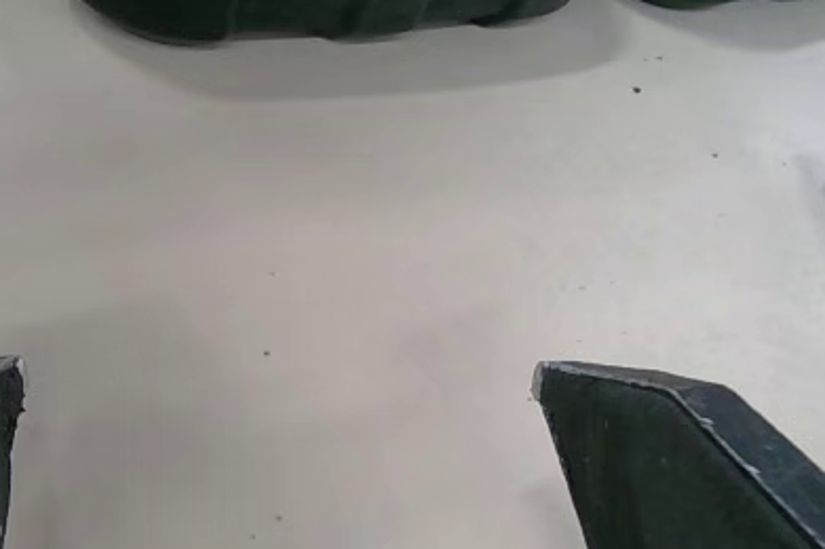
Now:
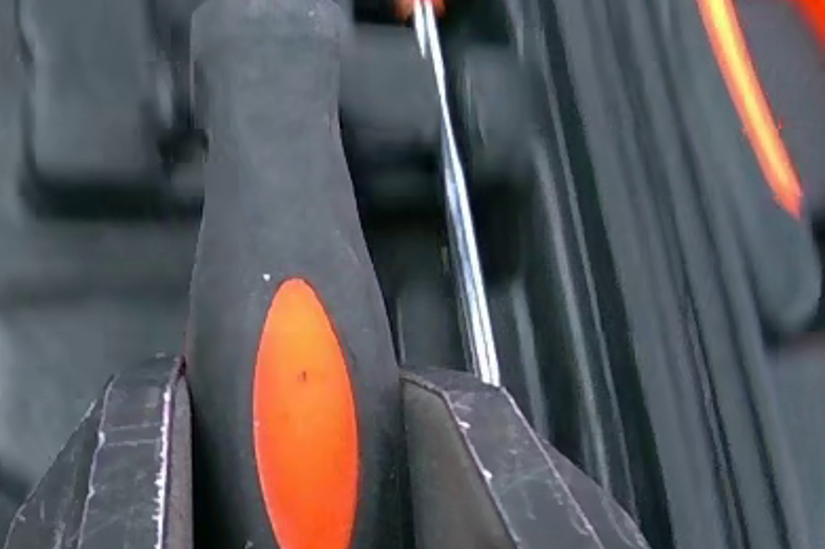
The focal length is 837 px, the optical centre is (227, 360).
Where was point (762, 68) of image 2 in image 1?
out of view
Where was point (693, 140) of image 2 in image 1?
out of view
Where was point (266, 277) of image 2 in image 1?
out of view
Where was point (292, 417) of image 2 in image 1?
out of view
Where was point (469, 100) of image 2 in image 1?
out of view
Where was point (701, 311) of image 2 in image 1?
out of view
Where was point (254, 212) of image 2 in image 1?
out of view
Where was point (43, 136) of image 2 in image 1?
out of view
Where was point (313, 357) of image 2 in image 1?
out of view
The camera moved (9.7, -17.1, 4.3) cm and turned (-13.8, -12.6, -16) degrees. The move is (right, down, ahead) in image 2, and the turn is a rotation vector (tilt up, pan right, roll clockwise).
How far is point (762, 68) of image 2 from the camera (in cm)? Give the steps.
Same point in image 1: out of view, so can't triangulate
Depth ≈ 14.3 cm
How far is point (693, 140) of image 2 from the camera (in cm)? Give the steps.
Same point in image 1: out of view, so can't triangulate
Depth ≈ 12.8 cm
